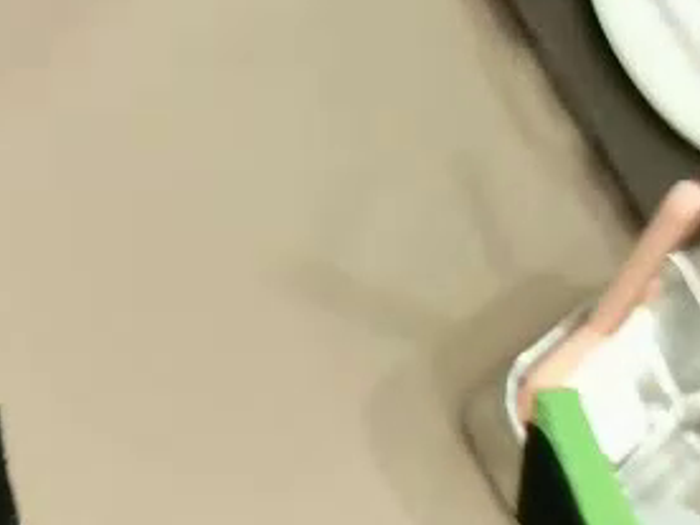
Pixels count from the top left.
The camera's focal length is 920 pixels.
depth from camera for pixel <571, 178>
Report lengths in mm. Number only. 618
depth from camera for pixel <389, 478>
Report lengths in mm. Number only. 484
depth from camera for pixel <74, 158>
Report lengths in mm. Number only. 447
depth from camera for pixel <44, 206>
Report lengths in mm. Number only. 432
depth from camera for pixel <564, 467>
Report lengths in mm. Number only. 124
depth from camera for pixel <3, 150>
Report lengths in mm. Number only. 429
